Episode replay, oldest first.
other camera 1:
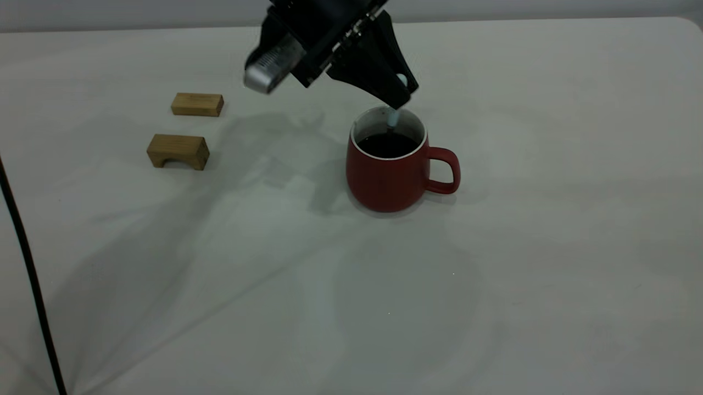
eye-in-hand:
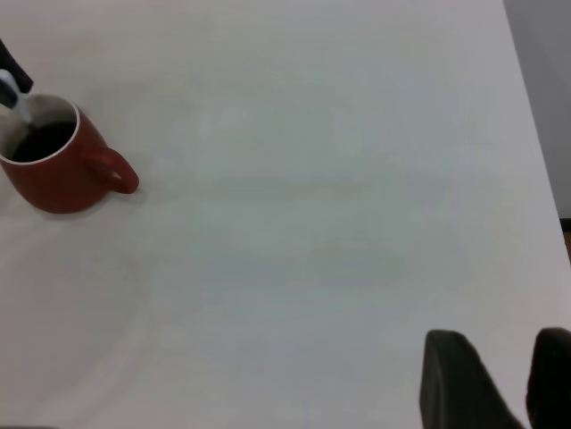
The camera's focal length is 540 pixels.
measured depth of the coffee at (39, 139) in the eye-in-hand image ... 555 mm.
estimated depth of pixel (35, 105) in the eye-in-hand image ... 539 mm.
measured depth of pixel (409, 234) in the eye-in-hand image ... 530 mm.
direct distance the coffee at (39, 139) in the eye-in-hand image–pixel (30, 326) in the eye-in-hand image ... 188 mm.
